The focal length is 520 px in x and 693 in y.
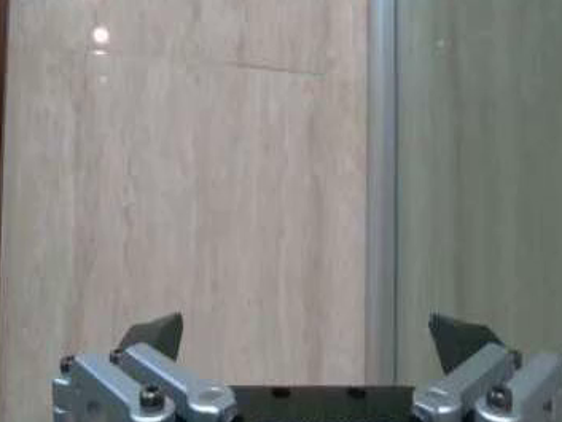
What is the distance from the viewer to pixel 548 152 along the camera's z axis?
1.650 feet

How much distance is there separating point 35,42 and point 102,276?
0.24 meters

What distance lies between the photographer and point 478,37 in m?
0.62

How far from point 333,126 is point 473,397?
2.079ft

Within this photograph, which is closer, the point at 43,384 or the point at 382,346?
the point at 43,384

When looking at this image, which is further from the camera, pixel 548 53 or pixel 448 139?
pixel 448 139

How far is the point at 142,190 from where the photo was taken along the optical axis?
2.280ft

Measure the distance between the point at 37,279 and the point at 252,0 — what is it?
40.3 centimetres

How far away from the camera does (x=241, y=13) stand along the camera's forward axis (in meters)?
0.73

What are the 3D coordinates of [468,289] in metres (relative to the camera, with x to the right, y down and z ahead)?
(0.223, 0.068, 0.618)

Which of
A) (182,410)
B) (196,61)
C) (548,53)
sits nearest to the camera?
(182,410)

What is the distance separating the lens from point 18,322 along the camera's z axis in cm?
65.4

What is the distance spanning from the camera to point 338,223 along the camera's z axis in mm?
772

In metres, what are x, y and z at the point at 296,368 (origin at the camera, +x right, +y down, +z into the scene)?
(0.024, 0.167, 0.755)

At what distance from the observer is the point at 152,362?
15.6 centimetres

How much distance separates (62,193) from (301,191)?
324 millimetres

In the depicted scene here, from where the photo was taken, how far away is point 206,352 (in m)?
0.72

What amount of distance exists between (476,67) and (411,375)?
0.32 m

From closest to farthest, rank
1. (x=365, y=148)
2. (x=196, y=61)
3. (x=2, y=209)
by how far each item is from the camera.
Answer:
(x=2, y=209), (x=196, y=61), (x=365, y=148)

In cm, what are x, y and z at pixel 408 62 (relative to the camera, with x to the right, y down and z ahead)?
(18.7, -16.4, 74.8)

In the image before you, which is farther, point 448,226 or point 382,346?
point 382,346

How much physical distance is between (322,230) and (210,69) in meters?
0.24

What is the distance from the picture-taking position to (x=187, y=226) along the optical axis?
0.71 meters
